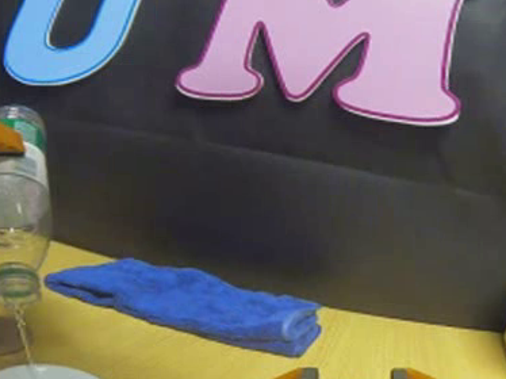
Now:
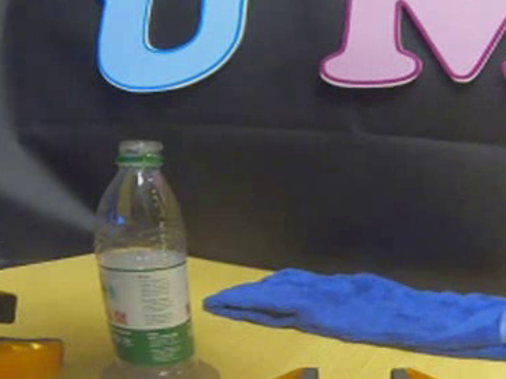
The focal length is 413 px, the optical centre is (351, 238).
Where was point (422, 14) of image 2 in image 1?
[275, 35]
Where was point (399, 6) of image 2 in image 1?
[258, 26]
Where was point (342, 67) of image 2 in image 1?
[195, 79]
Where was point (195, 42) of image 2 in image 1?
[84, 44]
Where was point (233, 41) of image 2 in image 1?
[114, 46]
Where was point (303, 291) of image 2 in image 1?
[130, 277]
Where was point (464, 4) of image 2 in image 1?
[315, 28]
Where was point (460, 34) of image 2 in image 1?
[304, 56]
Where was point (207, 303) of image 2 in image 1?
[47, 280]
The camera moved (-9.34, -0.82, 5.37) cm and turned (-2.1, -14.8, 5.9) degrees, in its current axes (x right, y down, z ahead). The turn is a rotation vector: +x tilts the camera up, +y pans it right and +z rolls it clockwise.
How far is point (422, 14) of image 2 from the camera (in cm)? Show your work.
In image 1: (275, 35)
Lens distortion: too large to triangulate
Depth by eye: about 40.2 cm
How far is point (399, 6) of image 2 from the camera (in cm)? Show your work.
In image 1: (258, 26)
Lens distortion: too large to triangulate
Depth by eye: about 40.3 cm
